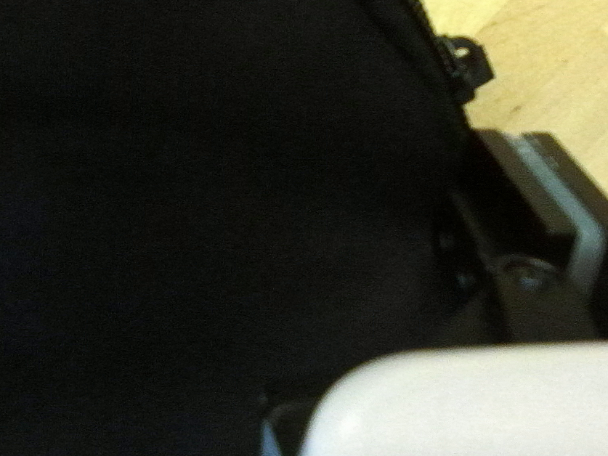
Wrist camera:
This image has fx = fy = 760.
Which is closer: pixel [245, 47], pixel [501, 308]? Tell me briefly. From the camera's viewpoint, the closer of pixel [245, 47] and pixel [501, 308] is pixel [501, 308].
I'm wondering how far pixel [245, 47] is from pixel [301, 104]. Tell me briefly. Measured in 3D, the distance from pixel [301, 104] to pixel [245, 47] is 0.6 inches.
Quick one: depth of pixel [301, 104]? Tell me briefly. The distance between the lens and pixel [301, 104] is 5.7 inches.
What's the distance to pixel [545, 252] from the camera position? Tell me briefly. The z-distance from the camera to pixel [545, 252] is 5.3 inches.
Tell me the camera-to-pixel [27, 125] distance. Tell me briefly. From the viewpoint of this photo, pixel [27, 125] is 5.4 inches away.
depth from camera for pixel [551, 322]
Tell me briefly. From the viewpoint of this photo, pixel [551, 322] is 4.5 inches away.
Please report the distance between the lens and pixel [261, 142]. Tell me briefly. The camera is separated from pixel [261, 142] by 5.7 inches.
